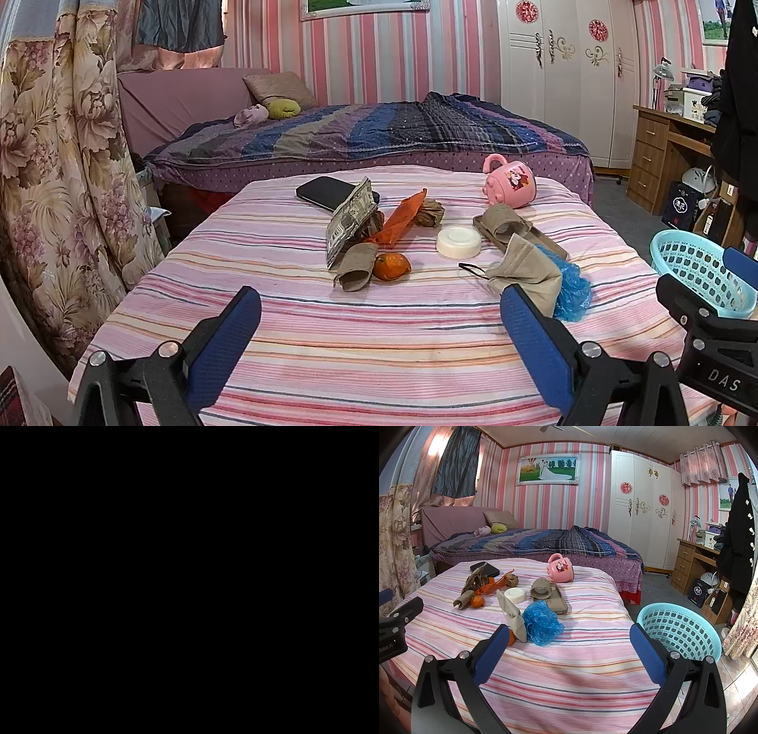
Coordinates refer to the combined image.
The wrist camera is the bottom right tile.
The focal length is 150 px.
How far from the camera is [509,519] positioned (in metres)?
2.558

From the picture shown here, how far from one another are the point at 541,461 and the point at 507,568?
2998mm

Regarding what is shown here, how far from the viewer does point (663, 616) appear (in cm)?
35.8

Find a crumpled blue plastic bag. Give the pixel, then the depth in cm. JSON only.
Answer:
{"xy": [543, 623], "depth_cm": 23.9}

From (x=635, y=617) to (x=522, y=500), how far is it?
292.7cm

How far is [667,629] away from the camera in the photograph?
0.362 meters

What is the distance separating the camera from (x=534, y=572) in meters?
0.520

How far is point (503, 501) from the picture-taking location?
2.621 meters

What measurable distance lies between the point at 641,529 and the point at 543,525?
1.917 m

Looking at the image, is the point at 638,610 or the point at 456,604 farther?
the point at 638,610

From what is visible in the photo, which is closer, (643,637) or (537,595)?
(643,637)

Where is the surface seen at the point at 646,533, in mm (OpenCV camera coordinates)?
(1329, -836, 2165)

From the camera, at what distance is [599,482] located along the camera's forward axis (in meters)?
2.393

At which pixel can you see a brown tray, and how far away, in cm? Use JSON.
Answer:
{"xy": [554, 601], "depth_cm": 36.0}

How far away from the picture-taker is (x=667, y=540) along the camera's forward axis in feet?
7.070

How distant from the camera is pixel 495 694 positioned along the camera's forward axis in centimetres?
13.1

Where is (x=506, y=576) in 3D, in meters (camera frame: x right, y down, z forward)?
(-0.185, -0.014, 0.403)

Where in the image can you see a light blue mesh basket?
(680, 630)

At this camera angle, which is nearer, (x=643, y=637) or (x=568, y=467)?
(x=643, y=637)

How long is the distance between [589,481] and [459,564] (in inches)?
110.98
